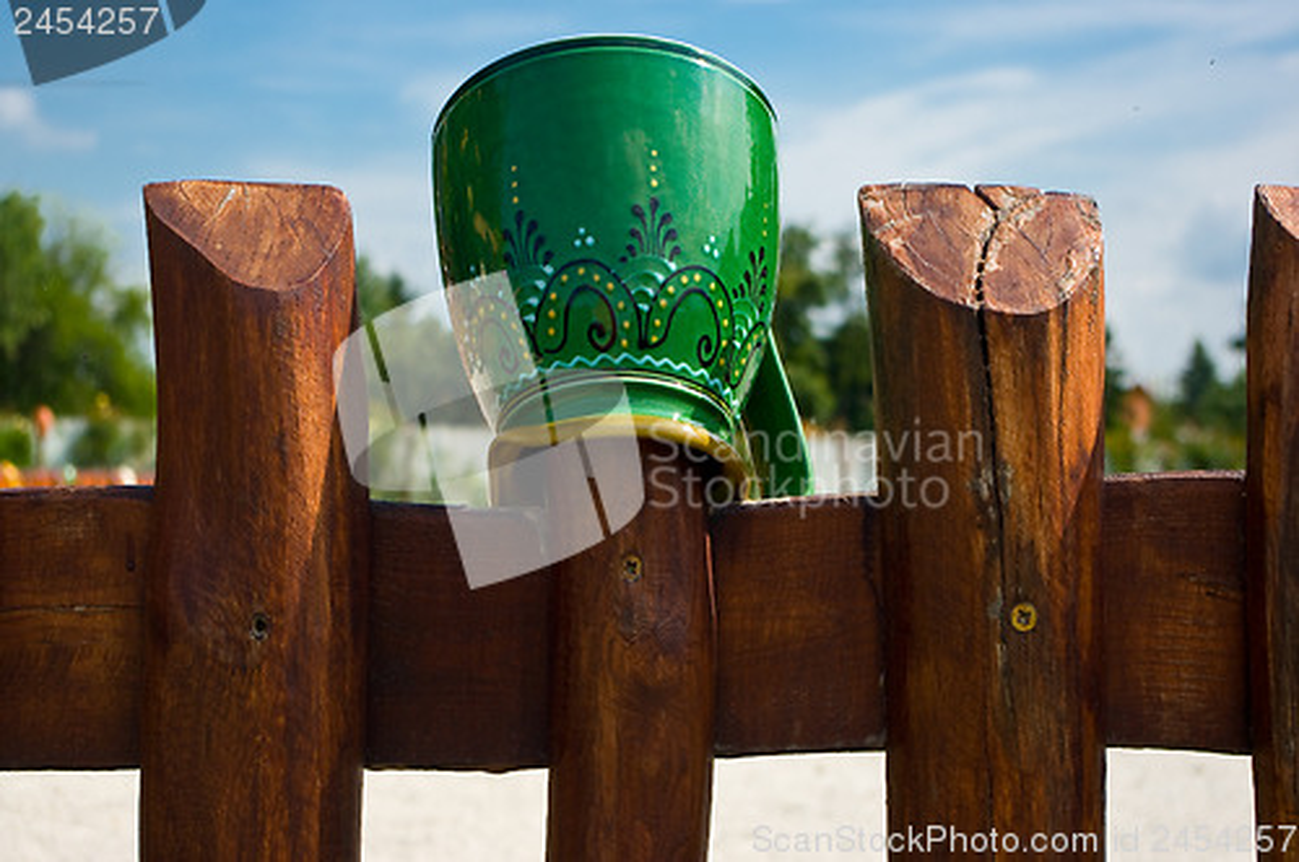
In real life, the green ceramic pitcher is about 0.201 meters long.
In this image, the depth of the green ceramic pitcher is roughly 0.780 meters.
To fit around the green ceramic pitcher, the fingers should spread 0.140 meters.
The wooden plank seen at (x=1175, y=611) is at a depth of 0.819 meters.
